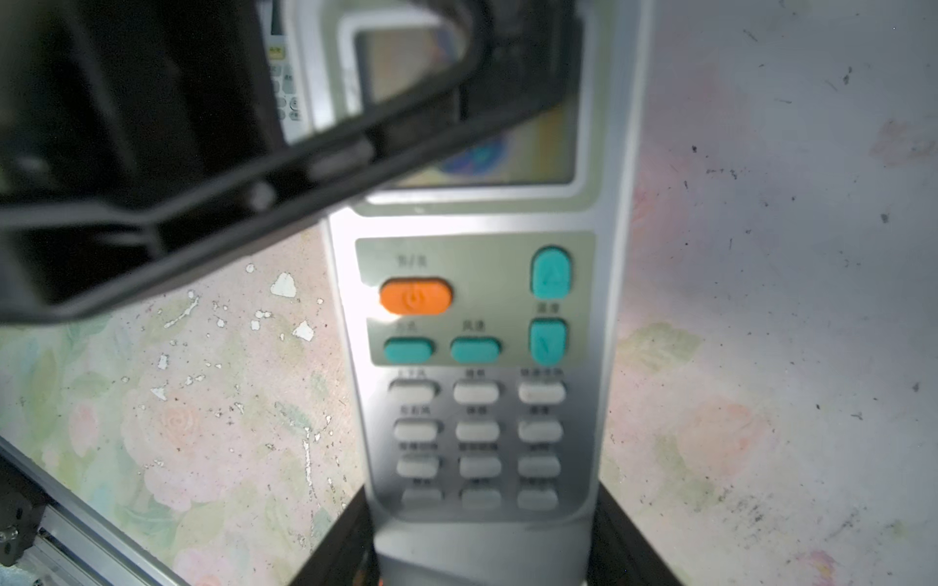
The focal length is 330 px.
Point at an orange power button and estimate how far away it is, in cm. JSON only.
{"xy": [408, 296], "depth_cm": 6.0}
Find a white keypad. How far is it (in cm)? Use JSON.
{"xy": [470, 430], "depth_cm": 6.8}
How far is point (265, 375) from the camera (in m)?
0.254
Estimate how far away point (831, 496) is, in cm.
19.5
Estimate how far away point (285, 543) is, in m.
0.256
